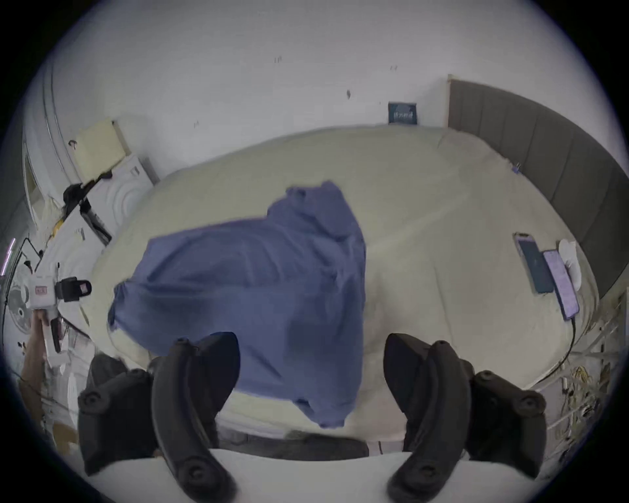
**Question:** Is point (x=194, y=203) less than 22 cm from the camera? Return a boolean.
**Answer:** False

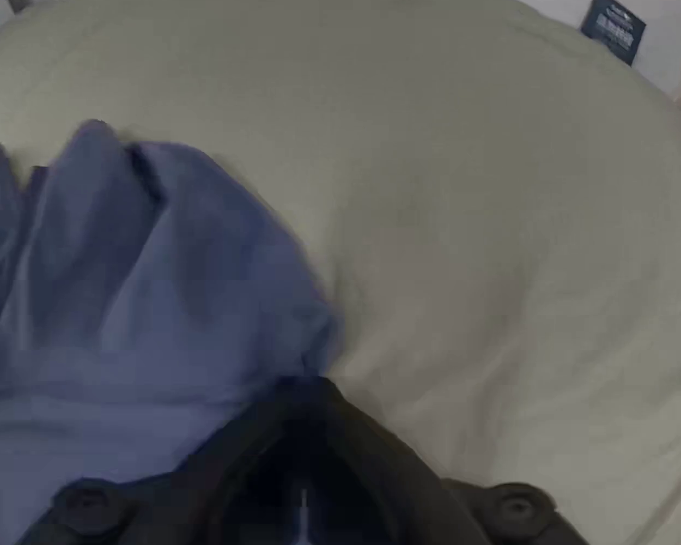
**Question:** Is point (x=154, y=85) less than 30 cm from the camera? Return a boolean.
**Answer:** True

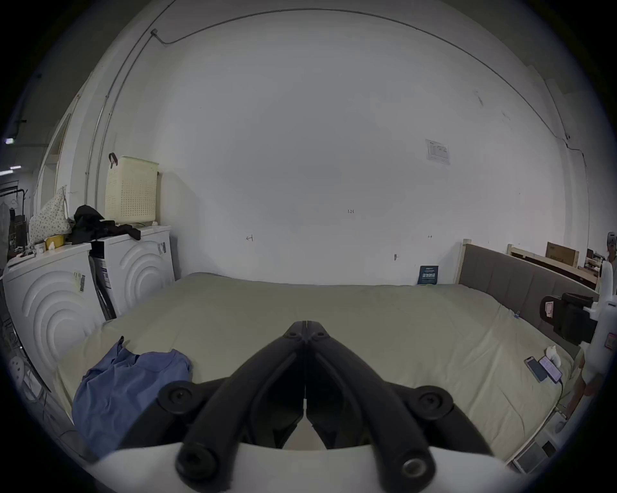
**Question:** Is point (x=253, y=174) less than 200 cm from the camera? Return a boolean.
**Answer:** True

